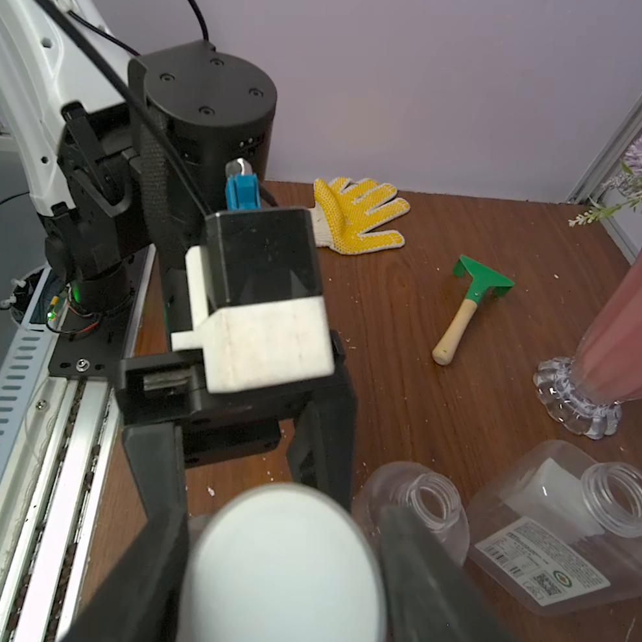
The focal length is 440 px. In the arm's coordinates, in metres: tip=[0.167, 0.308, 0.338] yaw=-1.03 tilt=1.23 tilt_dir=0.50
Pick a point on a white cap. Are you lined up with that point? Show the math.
White cap: pixel (285, 570)
Where the gripper would land if lowered vertically: (268, 531)
Offset right in the picture ≈ 0.001 m
Offset up in the picture ≈ -0.011 m
Picture right, in the arm's axes = (cos(yaw), sin(yaw)) = (cos(-1.03), sin(-1.03)) = (0.515, -0.857)
Picture up, in the arm's axes = (-sin(yaw), cos(yaw)) = (0.857, 0.515)
Move = offset right × picture right + offset up × picture up = 0.001 × (0.515, -0.857) + (-0.011) × (0.857, 0.515) = (-0.009, -0.007) m
New position = tip + move = (0.167, 0.308) + (-0.009, -0.007) = (0.158, 0.301) m
Length of the move = √((-0.009)² + (-0.007)²) = 0.011 m
Lined up (within 0.02 m)? 0.011 < 0.02, so yes
